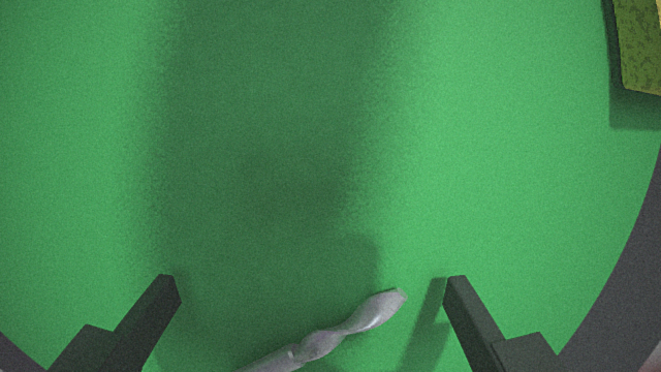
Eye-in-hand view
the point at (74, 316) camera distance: 12.6 cm
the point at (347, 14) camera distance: 8.7 cm
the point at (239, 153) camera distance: 10.0 cm
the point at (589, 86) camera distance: 9.1 cm
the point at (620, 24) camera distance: 7.3 cm
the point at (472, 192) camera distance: 10.4 cm
